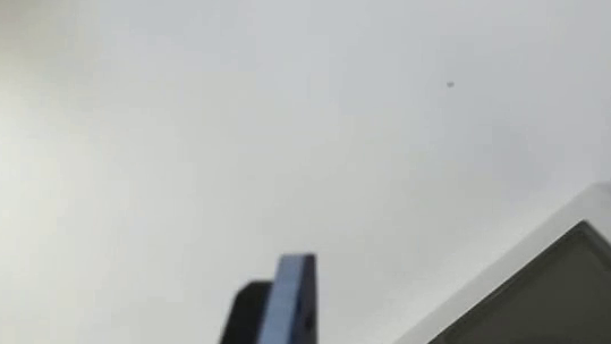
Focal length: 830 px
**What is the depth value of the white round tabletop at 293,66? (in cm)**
roughly 81.5 cm

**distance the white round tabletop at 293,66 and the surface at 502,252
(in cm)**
roughly 30.0 cm

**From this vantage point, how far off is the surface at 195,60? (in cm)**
roughly 80.9 cm

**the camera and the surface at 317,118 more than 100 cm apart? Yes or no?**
no

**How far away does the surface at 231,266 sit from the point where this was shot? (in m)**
roughly 0.876 m

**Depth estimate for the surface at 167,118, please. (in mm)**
roughly 825 mm

